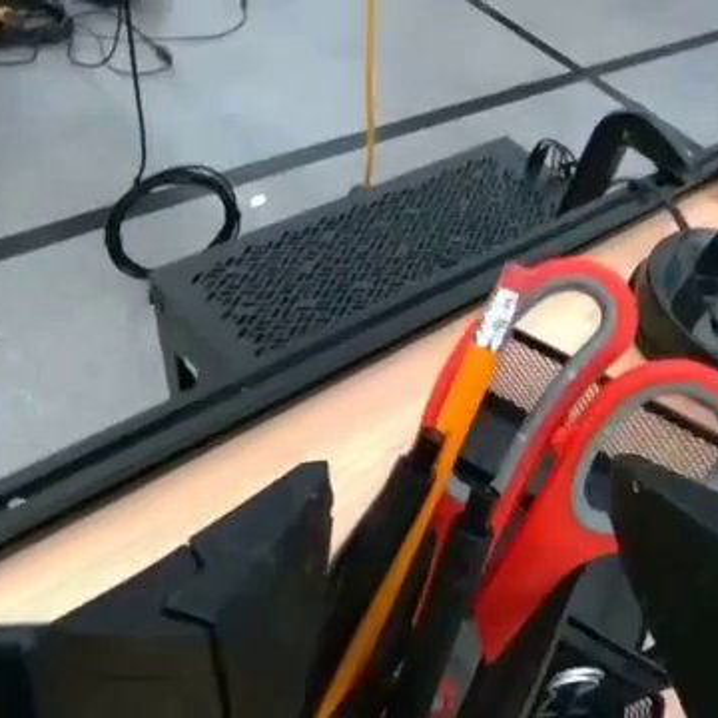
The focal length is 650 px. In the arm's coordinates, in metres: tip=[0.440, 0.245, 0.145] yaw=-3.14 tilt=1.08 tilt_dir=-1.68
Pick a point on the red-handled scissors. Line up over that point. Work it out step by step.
Red-handled scissors: pixel (563, 539)
Spot straight below the gripper: (352, 696)
Offset right in the picture ≈ 0.029 m
Offset up in the picture ≈ 0.005 m
Picture right, in the arm's axes = (cos(yaw), sin(yaw)) = (cos(-3.14), sin(-3.14)) = (-1.000, -0.002)
Picture up, in the arm's axes = (-sin(yaw), cos(yaw)) = (0.002, -1.000)
Move = offset right × picture right + offset up × picture up = 0.029 × (-1.000, -0.002) + 0.005 × (0.002, -1.000) = (-0.029, -0.005) m
New position = tip + move = (0.440, 0.245) + (-0.029, -0.005) = (0.411, 0.240) m
Distance to move = √((-0.029)² + (-0.005)²) = 0.029 m
Lined up to begin with (within 0.02 m)? 0.029 ≥ 0.02, so no
